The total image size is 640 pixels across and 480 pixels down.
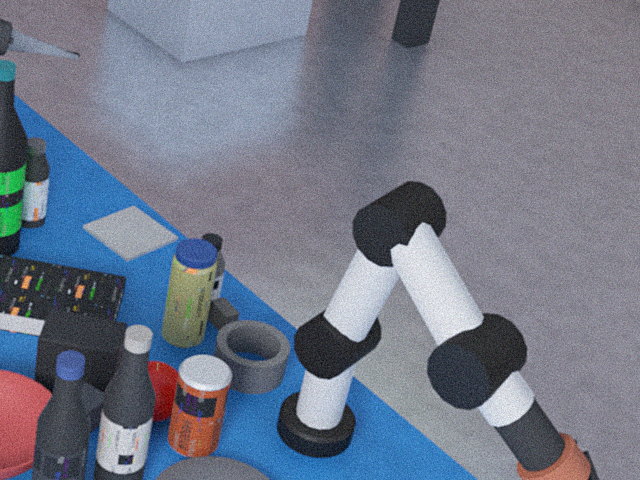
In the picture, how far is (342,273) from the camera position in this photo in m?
3.37

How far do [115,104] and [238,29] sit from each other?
23.51 inches

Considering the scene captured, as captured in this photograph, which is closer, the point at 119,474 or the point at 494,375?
the point at 494,375

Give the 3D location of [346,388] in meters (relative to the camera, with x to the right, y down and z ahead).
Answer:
(0.034, 0.191, 1.671)

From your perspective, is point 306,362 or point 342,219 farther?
point 342,219

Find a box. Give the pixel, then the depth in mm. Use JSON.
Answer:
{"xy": [82, 339], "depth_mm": 1664}

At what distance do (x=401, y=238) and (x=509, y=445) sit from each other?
10.22 inches

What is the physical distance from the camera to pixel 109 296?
6.061 ft

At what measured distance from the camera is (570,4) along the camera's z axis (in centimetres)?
523.9

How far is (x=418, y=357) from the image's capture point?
3.13 meters

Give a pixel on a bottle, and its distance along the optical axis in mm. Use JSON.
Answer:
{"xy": [127, 412], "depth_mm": 1500}

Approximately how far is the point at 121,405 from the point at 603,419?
182.7 cm

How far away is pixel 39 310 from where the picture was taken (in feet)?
5.88

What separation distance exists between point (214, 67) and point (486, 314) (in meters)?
2.87

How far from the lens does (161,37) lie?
13.796ft

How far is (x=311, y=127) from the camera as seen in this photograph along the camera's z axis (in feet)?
13.05

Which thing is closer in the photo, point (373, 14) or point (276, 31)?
point (276, 31)

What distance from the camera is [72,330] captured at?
1675mm

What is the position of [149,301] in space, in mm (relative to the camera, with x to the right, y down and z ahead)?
(-249, 90, 1905)
